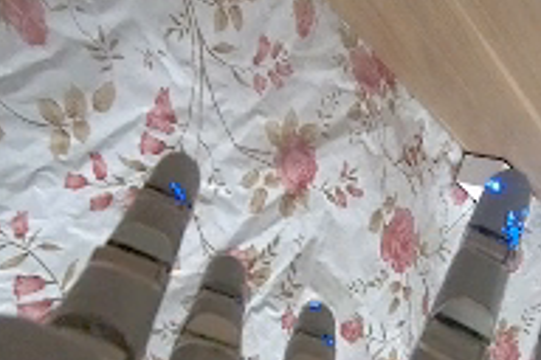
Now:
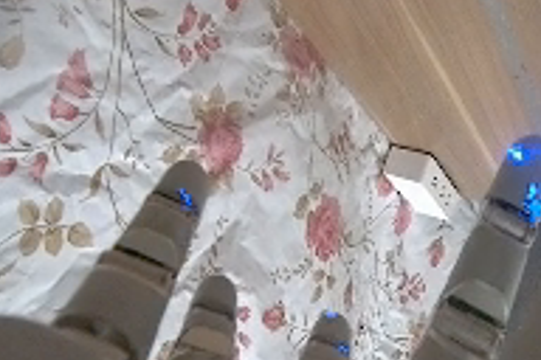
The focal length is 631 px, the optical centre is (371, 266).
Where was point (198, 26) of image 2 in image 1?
[272, 55]
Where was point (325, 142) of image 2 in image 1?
[397, 155]
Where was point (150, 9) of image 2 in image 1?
[226, 44]
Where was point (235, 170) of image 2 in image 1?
[310, 189]
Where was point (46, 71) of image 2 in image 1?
[135, 111]
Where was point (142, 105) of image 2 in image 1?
[221, 135]
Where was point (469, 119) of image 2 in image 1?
out of view
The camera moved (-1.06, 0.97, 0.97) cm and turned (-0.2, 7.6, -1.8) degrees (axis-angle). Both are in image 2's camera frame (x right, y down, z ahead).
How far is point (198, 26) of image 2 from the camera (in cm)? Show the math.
Same point in image 1: (272, 55)
Lens distortion: small, but non-square pixels can throw off triangulation
Estimated depth ≈ 58.7 cm
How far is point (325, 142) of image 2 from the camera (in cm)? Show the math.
Same point in image 1: (397, 155)
Lens distortion: small, but non-square pixels can throw off triangulation
Estimated depth ≈ 75.0 cm
